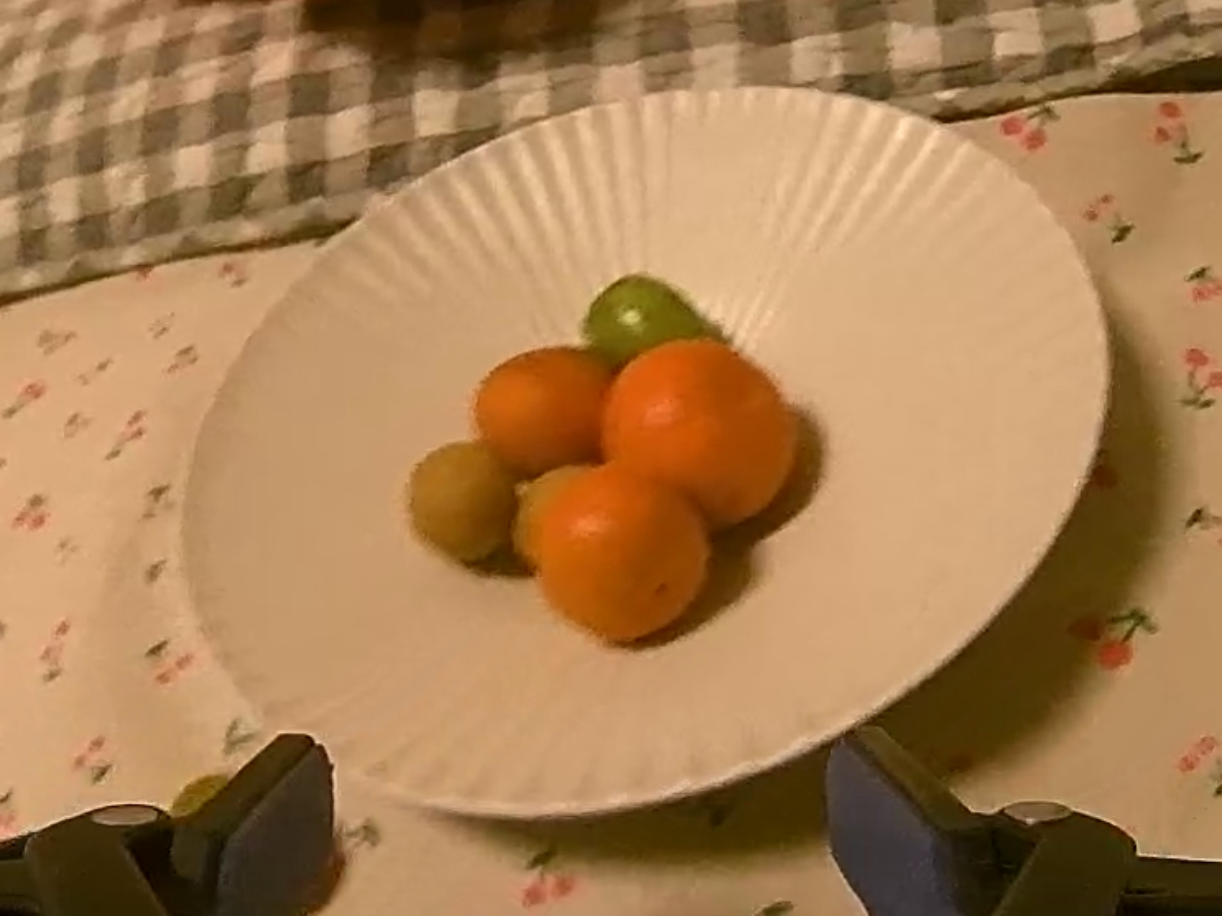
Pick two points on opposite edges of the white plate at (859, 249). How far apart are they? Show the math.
Actual size ≈ 20.6 cm
Opposite edges: (220, 660), (1066, 237)
Size in pixels = √((1066 − 220)² + (660 − 237)²) = 946 px
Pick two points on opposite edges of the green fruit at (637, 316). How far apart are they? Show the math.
Actual size ≈ 2.7 cm
Opposite edges: (584, 334), (688, 301)
Size in pixels = √((688 − 584)² + (334 − 301)²) = 109 px
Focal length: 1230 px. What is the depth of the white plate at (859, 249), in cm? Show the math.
Distance from the camera = focal length × actual size / size in pixels = 1230 × 20.6 / 946 = 26.8 cm
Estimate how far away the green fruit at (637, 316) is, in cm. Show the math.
Distance from the camera = focal length × actual size / size in pixels = 1230 × 2.7 / 109 = 30.5 cm
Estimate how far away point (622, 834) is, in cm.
23.7
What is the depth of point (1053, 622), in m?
0.240
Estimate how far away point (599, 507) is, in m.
0.239
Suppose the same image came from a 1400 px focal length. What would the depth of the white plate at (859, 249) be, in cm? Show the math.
Distance from the camera = focal length × actual size / size in pixels = 1400 × 20.6 / 946 = 30.5 cm
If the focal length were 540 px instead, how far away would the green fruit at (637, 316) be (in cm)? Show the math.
Distance from the camera = focal length × actual size / size in pixels = 540 × 2.7 / 109 = 13.4 cm
